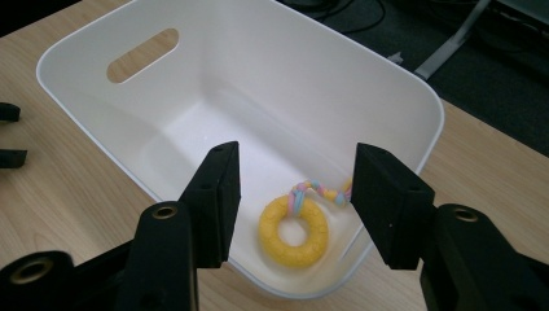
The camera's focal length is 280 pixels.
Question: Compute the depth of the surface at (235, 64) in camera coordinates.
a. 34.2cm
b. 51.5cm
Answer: a

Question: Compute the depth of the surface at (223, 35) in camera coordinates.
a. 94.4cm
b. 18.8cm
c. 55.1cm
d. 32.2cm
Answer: d

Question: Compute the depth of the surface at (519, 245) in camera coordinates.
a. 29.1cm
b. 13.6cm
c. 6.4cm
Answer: a

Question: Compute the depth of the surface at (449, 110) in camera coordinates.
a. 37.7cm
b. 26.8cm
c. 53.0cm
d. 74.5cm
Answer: a

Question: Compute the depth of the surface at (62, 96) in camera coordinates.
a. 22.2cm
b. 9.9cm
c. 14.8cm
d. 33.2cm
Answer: a

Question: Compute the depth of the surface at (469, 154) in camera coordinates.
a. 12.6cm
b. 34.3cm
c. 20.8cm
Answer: b

